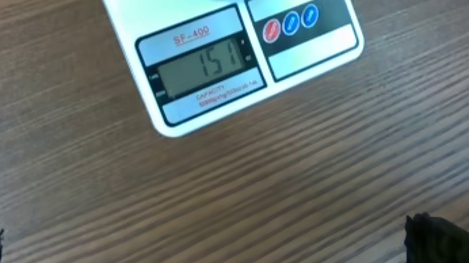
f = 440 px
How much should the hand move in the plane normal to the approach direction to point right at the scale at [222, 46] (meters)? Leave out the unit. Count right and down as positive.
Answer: 0.006, 0.027
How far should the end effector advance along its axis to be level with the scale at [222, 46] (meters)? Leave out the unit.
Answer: 0.178
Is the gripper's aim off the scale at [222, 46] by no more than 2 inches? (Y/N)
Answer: Y
